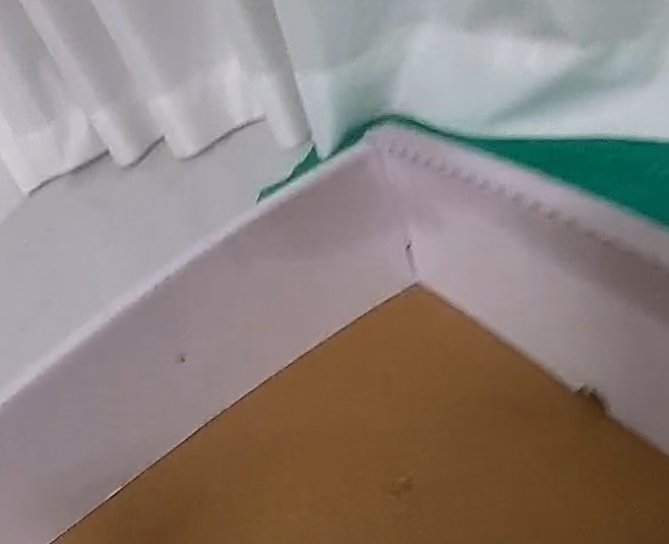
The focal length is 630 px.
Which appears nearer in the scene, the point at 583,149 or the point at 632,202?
the point at 632,202

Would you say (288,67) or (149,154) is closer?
(288,67)

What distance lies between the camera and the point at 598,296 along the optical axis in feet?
0.754

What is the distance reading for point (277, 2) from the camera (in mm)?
496

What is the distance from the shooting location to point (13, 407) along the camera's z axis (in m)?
0.282

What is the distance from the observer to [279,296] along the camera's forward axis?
13.36 inches

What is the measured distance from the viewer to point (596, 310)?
236 millimetres

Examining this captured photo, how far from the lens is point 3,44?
2.466 ft

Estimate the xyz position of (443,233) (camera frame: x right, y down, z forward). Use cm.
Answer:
(5.6, -2.1, 31.7)

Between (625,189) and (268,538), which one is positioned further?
(625,189)

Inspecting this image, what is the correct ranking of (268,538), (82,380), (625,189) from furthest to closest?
(625,189) > (82,380) > (268,538)

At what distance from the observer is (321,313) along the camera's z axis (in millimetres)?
357

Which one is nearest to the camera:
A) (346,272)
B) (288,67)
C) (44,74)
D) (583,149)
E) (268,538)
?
(268,538)

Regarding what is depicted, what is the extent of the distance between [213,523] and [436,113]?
0.384 m

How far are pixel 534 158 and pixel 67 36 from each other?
578mm

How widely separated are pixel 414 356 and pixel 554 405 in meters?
0.084

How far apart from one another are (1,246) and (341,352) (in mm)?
667

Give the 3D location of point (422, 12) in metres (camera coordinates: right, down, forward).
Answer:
(0.071, -0.221, 0.489)

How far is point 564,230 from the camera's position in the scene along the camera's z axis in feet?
0.758

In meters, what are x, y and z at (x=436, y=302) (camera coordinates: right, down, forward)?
(0.059, 0.017, 0.356)

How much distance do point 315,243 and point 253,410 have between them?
98mm

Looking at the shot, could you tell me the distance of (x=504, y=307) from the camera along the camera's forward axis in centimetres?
30.0

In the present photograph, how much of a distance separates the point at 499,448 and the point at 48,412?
226mm
